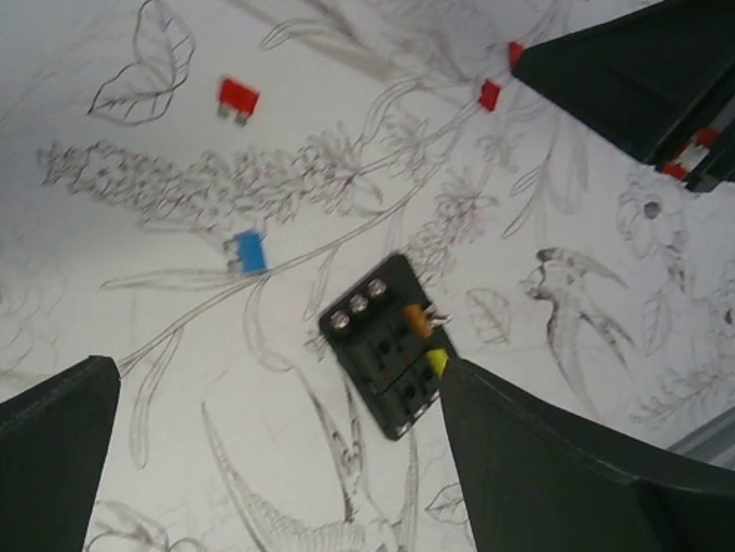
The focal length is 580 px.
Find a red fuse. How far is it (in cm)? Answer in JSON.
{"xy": [235, 98], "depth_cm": 28.4}
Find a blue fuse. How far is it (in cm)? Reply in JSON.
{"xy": [249, 261], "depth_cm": 28.7}
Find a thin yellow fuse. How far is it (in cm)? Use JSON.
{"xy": [434, 355], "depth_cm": 31.8}
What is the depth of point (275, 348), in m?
0.296
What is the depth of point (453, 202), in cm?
35.8
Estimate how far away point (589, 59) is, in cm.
24.1
